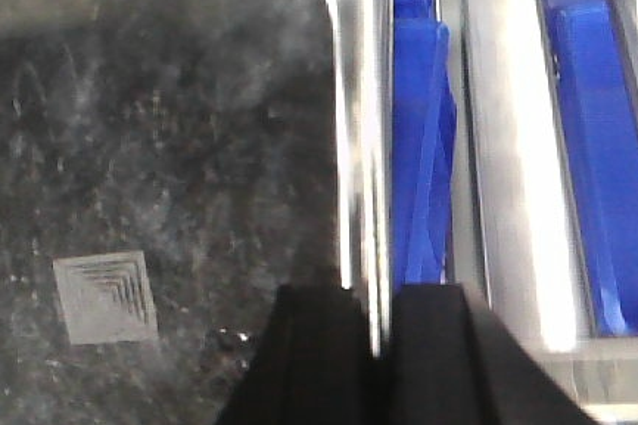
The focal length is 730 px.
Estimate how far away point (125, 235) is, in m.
0.159
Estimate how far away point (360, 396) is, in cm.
8.9
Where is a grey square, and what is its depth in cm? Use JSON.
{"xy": [105, 297], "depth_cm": 15.4}
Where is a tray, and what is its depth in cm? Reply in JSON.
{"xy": [131, 132], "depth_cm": 16.3}
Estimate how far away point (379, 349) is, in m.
0.102
